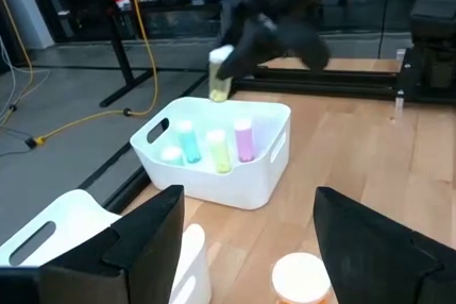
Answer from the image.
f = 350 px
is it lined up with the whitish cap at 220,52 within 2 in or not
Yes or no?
Yes.

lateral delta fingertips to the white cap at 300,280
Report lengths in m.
0.053 m to the right.

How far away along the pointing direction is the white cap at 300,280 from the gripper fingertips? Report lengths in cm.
Approx. 12.5 cm.

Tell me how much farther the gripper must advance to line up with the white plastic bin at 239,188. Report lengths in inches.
Approx. 11.1 in.

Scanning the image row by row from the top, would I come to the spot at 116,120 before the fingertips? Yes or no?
Yes.

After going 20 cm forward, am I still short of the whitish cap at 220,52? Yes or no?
Yes.

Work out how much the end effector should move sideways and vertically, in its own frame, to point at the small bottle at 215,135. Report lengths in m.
0.018 m to the left, 0.096 m down.

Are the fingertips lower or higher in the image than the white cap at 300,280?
Higher.

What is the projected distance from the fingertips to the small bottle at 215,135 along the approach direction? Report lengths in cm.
Approx. 36.0 cm.

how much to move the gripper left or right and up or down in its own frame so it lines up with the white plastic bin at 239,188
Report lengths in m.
0.013 m to the right, 0.138 m down.

